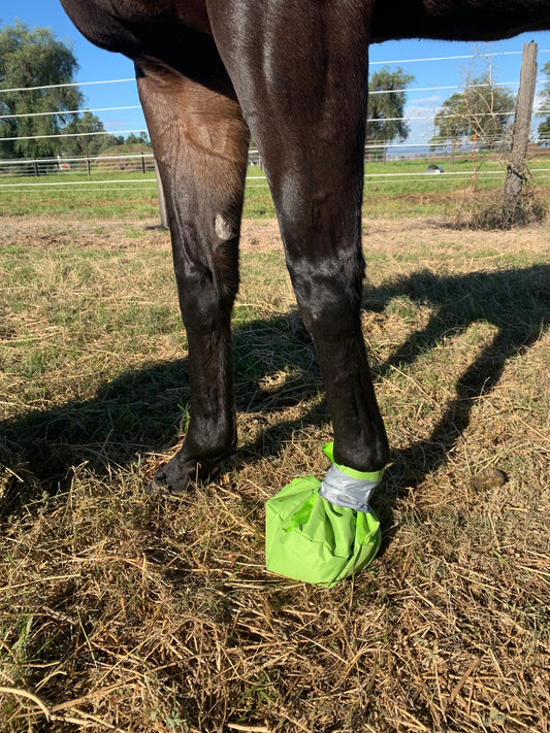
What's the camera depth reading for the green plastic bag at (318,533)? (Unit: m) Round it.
Around 1.2 m.
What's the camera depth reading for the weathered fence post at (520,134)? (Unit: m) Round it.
Around 4.8 m.
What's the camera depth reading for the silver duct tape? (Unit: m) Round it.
Around 1.3 m.
